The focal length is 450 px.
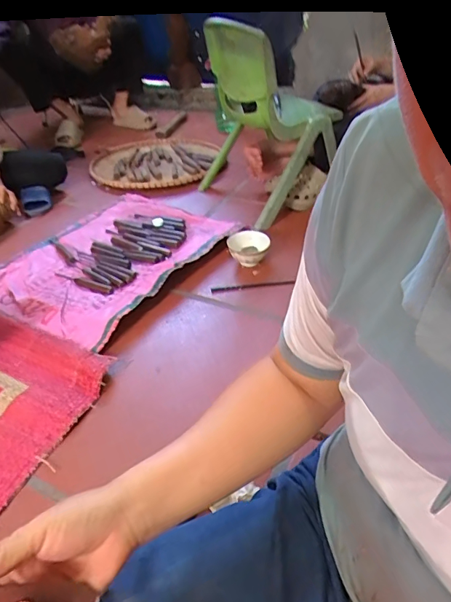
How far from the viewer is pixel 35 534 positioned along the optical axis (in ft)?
0.99

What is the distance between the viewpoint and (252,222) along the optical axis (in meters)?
1.22

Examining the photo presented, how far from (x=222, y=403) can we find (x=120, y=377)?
48.0 cm

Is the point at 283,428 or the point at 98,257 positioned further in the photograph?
the point at 98,257

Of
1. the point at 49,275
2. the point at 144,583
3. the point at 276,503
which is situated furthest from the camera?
the point at 49,275

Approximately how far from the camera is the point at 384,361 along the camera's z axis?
26.3cm

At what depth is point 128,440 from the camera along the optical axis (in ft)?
2.52

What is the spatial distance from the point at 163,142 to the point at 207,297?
3.221 feet

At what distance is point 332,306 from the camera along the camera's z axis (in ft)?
0.98

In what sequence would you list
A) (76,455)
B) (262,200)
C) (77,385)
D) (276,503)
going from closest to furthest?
(276,503) < (76,455) < (77,385) < (262,200)

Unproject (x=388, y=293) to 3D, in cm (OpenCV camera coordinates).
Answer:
(9.4, -0.4, 25.8)

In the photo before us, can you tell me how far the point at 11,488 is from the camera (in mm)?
688

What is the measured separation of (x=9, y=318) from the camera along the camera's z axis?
3.184 feet

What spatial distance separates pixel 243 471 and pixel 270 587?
0.331 feet

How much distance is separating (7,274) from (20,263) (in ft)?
0.15

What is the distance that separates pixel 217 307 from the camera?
1.00 metres

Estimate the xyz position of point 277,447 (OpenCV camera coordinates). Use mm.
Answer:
(46, 129, 393)

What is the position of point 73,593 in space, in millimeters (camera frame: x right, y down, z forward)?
(-107, 206, 313)

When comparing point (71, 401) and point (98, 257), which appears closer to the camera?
point (71, 401)

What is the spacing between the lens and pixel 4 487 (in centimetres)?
68.7

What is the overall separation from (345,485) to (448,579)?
0.491ft

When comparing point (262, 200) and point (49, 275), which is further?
point (262, 200)

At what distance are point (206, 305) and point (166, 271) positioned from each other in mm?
120
